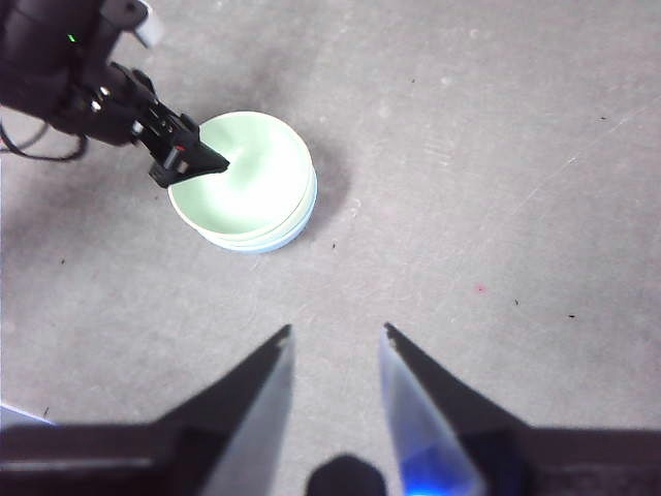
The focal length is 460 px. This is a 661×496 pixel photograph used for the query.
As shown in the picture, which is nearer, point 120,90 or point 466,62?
point 120,90

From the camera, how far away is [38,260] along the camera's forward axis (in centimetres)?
51.6

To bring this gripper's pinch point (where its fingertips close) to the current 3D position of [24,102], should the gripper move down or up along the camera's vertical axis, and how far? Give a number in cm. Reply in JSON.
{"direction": "up", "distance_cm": 12.6}

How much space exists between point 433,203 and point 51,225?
0.432m

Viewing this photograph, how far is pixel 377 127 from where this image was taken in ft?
1.815

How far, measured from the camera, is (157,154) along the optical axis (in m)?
0.400

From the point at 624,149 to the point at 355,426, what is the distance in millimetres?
419

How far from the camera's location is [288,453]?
43.1 cm

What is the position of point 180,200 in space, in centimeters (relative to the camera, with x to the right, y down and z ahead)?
(-14.9, -4.3, 43.7)

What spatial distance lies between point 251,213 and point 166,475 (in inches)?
16.52

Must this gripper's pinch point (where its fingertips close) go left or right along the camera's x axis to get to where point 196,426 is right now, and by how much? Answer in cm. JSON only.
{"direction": "left", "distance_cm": 2.6}

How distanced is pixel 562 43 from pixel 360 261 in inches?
14.93

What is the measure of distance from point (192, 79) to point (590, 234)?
0.504 meters

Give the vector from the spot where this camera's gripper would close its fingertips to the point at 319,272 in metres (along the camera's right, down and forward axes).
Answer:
(-0.020, 0.002, 0.359)

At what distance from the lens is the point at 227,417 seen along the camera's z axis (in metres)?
0.100

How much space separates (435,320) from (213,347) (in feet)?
0.738

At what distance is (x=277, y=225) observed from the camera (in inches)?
16.89

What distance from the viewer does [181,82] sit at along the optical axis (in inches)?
23.49

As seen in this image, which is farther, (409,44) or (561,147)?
(409,44)

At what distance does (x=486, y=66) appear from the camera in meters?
0.575

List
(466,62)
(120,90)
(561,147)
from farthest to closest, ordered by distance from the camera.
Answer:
(466,62) > (561,147) > (120,90)

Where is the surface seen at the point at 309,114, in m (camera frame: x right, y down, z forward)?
(-0.036, -0.161, 0.567)

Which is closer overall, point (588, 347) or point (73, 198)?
point (588, 347)

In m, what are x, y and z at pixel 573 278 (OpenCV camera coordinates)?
(0.238, 0.032, 0.474)

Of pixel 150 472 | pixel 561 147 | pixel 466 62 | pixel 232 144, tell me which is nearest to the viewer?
pixel 150 472

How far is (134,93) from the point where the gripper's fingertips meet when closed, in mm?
323

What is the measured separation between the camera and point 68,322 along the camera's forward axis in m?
0.488
